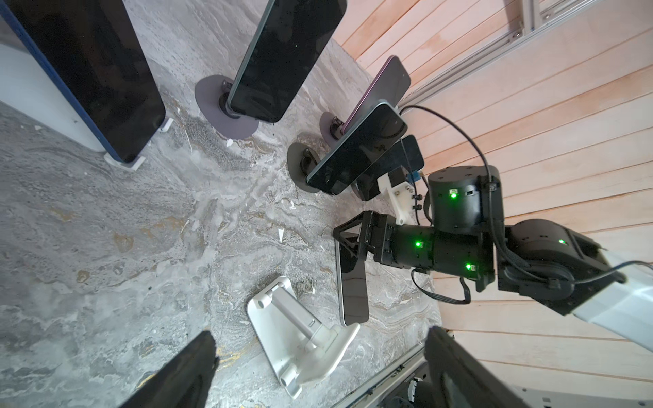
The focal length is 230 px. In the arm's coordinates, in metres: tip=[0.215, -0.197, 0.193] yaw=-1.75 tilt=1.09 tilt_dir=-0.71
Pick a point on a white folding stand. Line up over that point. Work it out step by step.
White folding stand: at (289, 335)
Going straight down, the gripper lands at: (179, 329)
Offset right in the picture ~ 0.125 m
Offset up in the picture ~ -0.011 m
Picture right, in the arm's axes = (cos(yaw), sin(yaw)) = (cos(-1.75), sin(-1.75)) = (-0.178, -0.984)
Picture up, in the arm's axes = (-sin(yaw), cos(yaw)) = (0.984, -0.178)
Move = offset right * picture right + offset up * picture up = 0.125 * (-0.178, -0.984) + (-0.011) * (0.984, -0.178) = (-0.033, -0.121) m
Goal = tip + move = (0.215, -0.197) + (-0.033, -0.121) = (0.182, -0.318) m
Distance to move = sqrt((-0.033)**2 + (-0.121)**2) = 0.125 m
Lined up before the move (within 0.02 m)? 0.125 >= 0.02, so no
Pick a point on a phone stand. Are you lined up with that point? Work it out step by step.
Phone stand: at (236, 126)
Going straight down, the gripper lands at: (179, 329)
Offset right in the picture ~ 0.018 m
Offset up in the picture ~ 0.231 m
Picture right, in the arm's axes = (cos(yaw), sin(yaw)) = (cos(-1.75), sin(-1.75)) = (-0.178, -0.984)
Picture up, in the arm's axes = (-sin(yaw), cos(yaw)) = (0.984, -0.178)
Move = offset right * picture right + offset up * picture up = 0.018 * (-0.178, -0.984) + 0.231 * (0.984, -0.178) = (0.224, -0.059) m
Goal = tip + move = (0.215, -0.197) + (0.224, -0.059) = (0.439, -0.256) m
Distance to move = sqrt(0.224**2 + (-0.059)**2) = 0.232 m
Lined up (within 0.02 m)? 0.232 >= 0.02, so no
